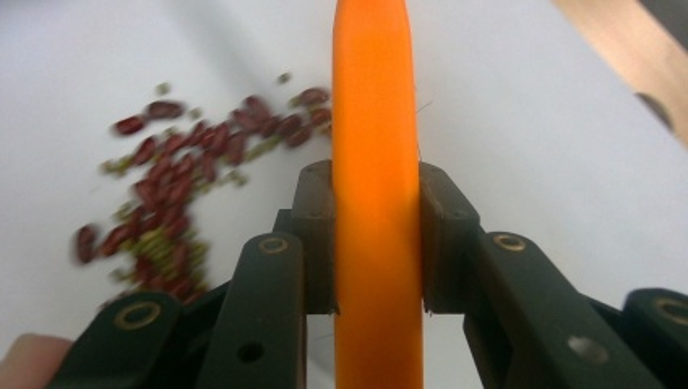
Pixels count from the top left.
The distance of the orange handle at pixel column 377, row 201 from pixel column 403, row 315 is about 1.0 inches.
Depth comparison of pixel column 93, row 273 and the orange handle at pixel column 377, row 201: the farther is pixel column 93, row 273.
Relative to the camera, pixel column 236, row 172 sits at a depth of 6.6 inches.
